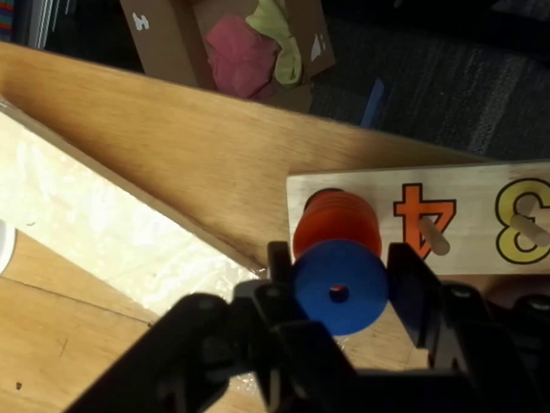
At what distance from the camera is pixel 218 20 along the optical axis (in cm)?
103.0

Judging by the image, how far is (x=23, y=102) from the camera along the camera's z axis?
0.824 feet

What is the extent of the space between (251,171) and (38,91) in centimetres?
13.0

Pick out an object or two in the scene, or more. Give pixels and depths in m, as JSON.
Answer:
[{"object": "blue disc", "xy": [340, 314], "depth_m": 0.163}]

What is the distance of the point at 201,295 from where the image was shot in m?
0.12

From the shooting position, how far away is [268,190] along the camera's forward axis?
9.42 inches

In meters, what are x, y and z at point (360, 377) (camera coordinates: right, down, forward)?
(0.018, 0.036, 0.095)

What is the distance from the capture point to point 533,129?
3.306ft

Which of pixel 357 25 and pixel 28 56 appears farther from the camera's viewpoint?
pixel 357 25

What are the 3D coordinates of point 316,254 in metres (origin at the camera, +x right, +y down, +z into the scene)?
(0.015, 0.017, 0.162)

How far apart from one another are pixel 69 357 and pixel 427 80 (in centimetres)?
95.3

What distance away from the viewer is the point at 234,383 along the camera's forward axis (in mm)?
270

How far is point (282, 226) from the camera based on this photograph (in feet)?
0.79

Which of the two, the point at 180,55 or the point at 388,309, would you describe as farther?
the point at 180,55

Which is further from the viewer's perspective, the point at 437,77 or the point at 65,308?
the point at 437,77

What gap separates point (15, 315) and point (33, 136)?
0.13 meters

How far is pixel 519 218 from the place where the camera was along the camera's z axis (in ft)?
0.68

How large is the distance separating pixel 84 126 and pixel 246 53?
32.48 inches
